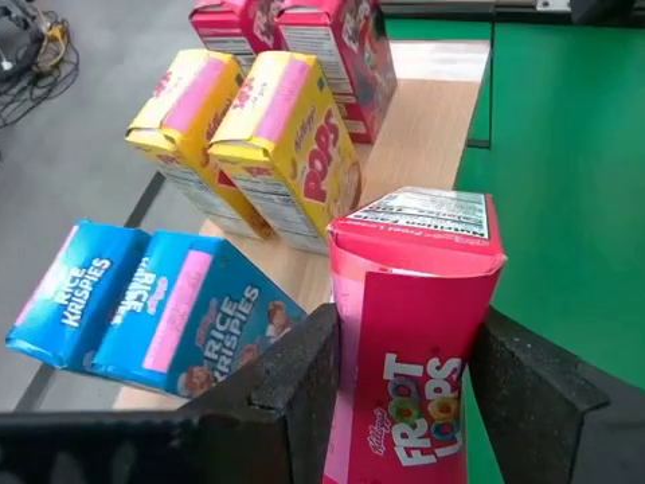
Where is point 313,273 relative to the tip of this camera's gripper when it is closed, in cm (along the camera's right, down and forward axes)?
(-2.6, 0.3, 21.3)

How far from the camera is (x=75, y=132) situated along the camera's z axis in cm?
216.1

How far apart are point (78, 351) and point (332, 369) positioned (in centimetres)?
16.6

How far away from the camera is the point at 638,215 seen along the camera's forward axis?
400 mm

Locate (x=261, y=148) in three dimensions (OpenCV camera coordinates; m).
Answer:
(-0.030, -0.047, 0.223)

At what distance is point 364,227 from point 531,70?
0.540 meters

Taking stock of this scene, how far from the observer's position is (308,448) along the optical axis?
71 millimetres

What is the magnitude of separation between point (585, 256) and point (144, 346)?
1.285ft

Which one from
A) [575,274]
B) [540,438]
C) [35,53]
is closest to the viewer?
[540,438]

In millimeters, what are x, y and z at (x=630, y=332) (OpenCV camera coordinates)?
(272, 80, 356)

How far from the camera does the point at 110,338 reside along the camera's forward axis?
0.197 meters

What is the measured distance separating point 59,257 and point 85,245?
1.4 centimetres

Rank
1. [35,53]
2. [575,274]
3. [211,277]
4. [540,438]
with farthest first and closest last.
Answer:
1. [35,53]
2. [575,274]
3. [211,277]
4. [540,438]

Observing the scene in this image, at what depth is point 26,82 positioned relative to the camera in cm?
249.8

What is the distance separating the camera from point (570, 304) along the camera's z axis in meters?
0.383

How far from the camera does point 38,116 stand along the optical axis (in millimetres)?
2313

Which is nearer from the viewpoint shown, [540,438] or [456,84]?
[540,438]

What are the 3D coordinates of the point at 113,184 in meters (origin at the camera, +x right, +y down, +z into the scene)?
(-0.872, -0.240, 1.914)

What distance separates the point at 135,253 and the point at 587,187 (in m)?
0.429

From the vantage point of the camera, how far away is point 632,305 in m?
0.365

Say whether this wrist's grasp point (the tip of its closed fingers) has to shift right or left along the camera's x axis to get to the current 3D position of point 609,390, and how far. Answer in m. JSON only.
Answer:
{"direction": "right", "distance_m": 0.021}

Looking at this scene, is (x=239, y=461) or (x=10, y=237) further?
(x=10, y=237)

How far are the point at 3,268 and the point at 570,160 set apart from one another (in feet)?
6.991

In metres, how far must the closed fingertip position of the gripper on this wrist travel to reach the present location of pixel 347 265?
0.028

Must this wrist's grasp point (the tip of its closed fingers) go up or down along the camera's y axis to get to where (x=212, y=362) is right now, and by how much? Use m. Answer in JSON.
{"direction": "down", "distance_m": 0.038}

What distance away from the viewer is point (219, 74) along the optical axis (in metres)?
0.265

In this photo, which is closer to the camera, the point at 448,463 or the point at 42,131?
the point at 448,463
